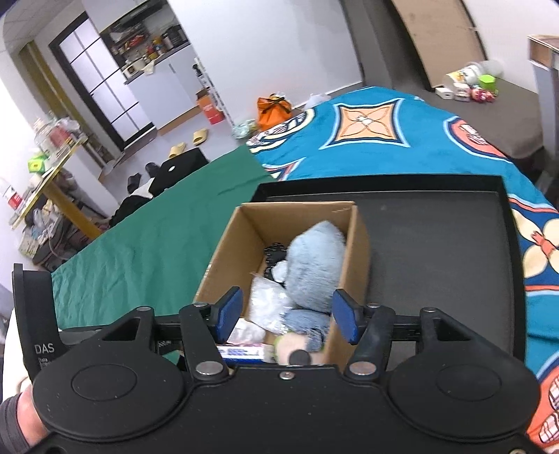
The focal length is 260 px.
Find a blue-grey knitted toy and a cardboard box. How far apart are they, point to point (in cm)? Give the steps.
Blue-grey knitted toy: at (315, 254), depth ~ 25.7 cm
Cardboard box: at (255, 226), depth ~ 35.3 cm
Difference across the image ~ 7.7 cm
Depth difference = 35.3 - 25.7 = 9.6 cm
Straight-line distance = sqrt(difference across the image**2 + depth difference**2) = sqrt(7.7**2 + 9.6**2) = 12.3 cm
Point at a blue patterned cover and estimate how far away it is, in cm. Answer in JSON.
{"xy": [373, 130], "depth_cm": 49.9}
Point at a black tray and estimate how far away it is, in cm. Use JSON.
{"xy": [445, 249], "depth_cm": 29.1}
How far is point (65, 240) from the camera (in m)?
1.171
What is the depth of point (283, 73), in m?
1.386
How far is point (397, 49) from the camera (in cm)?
56.4
